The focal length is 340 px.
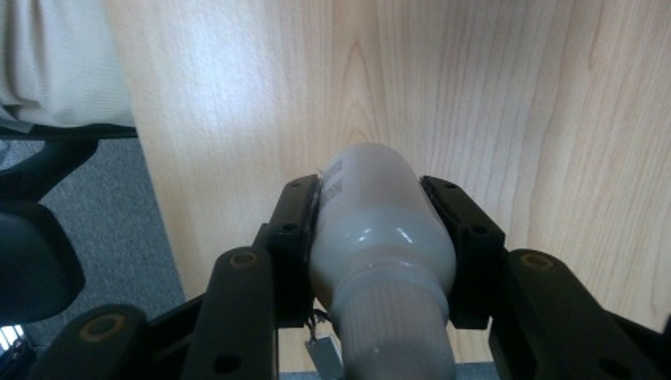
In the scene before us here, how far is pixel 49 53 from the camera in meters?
0.21

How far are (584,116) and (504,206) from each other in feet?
0.22

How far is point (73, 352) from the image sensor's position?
0.172 feet

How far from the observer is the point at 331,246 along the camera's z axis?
7.6 cm

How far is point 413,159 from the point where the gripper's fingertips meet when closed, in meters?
0.11

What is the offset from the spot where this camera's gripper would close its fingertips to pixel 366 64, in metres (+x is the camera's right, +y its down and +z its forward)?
(0.008, -0.076, 0.072)

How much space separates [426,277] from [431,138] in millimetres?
147

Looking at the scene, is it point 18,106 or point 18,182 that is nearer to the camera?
point 18,106

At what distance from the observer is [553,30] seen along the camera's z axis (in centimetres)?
17.9

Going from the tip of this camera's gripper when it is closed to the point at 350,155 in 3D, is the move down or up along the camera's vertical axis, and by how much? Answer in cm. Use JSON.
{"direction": "up", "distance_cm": 1.9}

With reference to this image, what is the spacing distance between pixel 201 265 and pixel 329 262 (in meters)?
0.19

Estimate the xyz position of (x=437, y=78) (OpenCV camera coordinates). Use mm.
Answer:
(57, -62, 188)

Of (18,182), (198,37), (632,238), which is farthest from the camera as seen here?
(18,182)

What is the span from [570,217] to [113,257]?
3.482 ft

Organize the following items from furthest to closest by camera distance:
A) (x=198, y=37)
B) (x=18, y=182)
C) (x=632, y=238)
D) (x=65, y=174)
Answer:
1. (x=65, y=174)
2. (x=18, y=182)
3. (x=632, y=238)
4. (x=198, y=37)

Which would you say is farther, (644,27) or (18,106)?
(18,106)

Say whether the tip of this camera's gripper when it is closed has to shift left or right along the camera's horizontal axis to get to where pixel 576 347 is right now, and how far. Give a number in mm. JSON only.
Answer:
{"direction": "right", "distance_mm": 28}

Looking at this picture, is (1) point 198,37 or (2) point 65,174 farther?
(2) point 65,174

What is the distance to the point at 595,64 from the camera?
0.19 metres

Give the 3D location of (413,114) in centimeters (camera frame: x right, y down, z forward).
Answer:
(4.5, -4.3, 19.6)

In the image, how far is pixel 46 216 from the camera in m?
0.21

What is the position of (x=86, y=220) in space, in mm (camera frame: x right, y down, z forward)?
(-649, 78, 892)

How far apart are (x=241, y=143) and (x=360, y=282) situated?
0.15m

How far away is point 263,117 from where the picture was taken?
195 mm

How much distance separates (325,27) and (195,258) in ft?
0.55

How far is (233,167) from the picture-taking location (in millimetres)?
206

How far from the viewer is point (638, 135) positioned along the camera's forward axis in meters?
0.20
